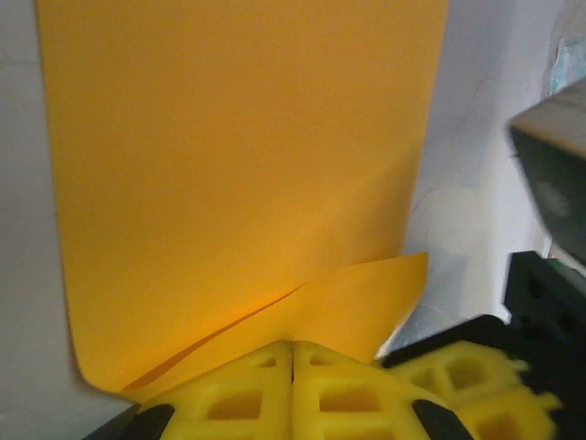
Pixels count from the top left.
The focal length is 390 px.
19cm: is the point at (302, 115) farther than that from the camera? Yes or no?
No
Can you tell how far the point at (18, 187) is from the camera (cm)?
Approximately 4.4cm
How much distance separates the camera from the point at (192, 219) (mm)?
Approximately 64mm
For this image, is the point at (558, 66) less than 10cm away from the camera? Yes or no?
No
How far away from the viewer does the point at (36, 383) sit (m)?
Approximately 0.051m
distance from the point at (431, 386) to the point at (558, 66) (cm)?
Approximately 23.8cm
